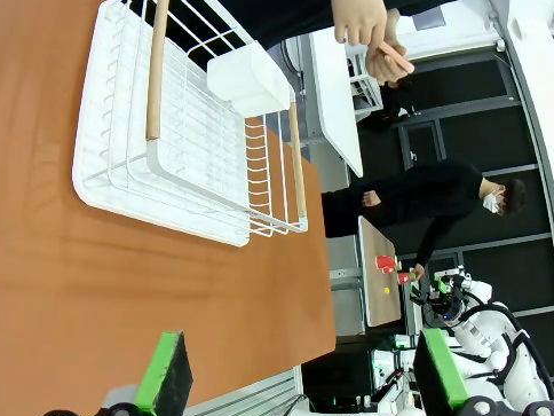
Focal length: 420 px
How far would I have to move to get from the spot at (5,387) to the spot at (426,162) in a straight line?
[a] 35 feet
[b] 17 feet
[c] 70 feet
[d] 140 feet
[b] 17 feet
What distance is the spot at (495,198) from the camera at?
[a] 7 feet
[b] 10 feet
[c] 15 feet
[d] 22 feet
[a] 7 feet
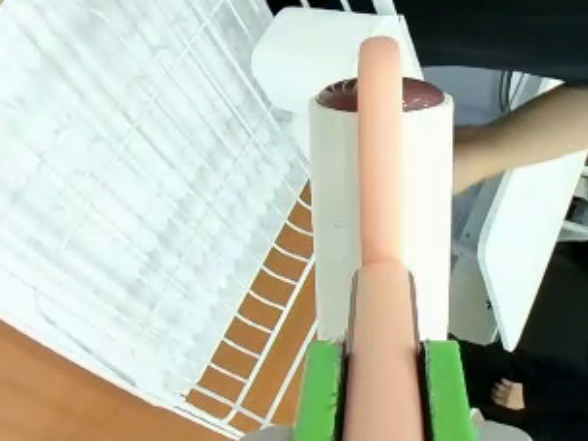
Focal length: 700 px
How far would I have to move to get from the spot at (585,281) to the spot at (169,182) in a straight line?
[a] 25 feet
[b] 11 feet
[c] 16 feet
[c] 16 feet
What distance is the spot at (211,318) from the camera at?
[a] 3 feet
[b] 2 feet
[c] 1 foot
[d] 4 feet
[b] 2 feet
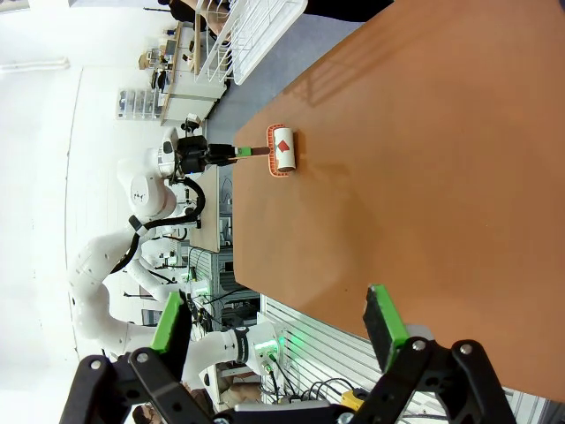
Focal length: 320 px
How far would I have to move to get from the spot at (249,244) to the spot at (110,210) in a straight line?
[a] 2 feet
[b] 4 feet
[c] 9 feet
[c] 9 feet
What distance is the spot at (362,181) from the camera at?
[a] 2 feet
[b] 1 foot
[a] 2 feet
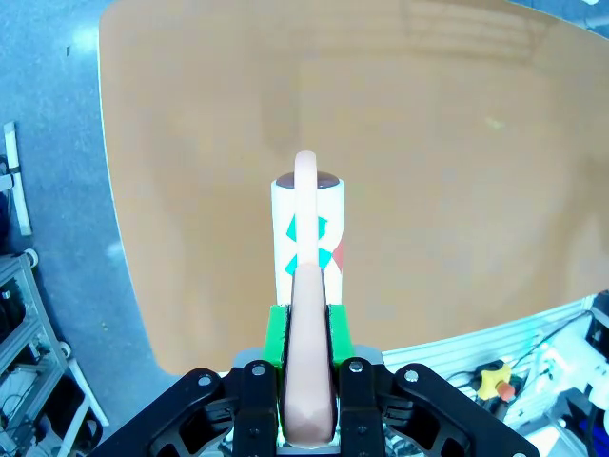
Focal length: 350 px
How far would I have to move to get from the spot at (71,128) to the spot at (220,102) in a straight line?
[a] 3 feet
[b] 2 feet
[a] 3 feet
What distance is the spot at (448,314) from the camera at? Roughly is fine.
2 feet
